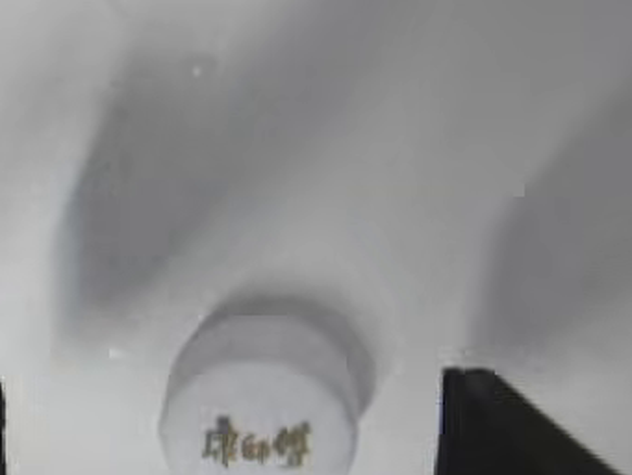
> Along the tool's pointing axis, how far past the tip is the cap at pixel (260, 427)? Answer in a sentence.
Ignoring sideways offset, the cap at pixel (260, 427) is ahead of the fingertips along the gripper's pointing direction by 0.3 in.
